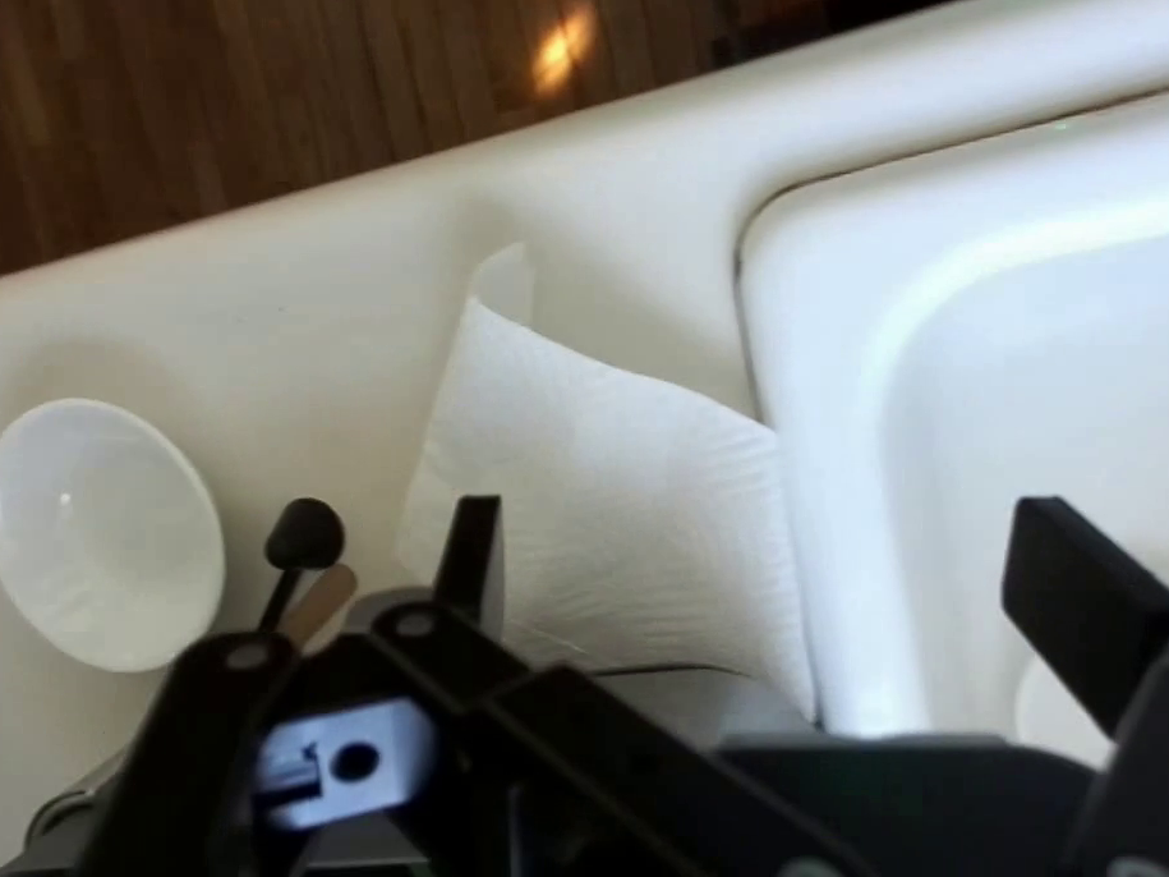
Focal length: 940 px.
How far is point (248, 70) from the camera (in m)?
1.275
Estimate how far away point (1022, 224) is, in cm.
32.1
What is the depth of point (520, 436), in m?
0.373
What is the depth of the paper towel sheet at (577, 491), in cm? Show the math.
Actual size ~ 18.5 cm
Edges: (440, 390), (808, 662)
Size in the image = sqrt((808 - 440)**2 + (662 - 390)**2) = 458 px
Distance = focal length * actual size / size in the image = 940 * 18.5 / 458 = 38.0 cm
